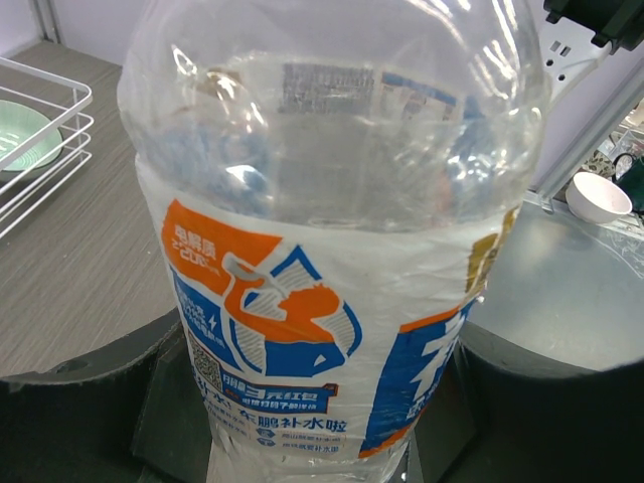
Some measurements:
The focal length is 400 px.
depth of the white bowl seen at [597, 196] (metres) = 0.762
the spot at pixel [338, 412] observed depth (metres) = 0.078
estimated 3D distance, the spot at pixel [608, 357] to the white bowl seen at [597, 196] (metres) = 0.356
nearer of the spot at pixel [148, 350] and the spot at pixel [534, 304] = spot at pixel [148, 350]
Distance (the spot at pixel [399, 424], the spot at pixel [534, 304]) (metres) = 0.582
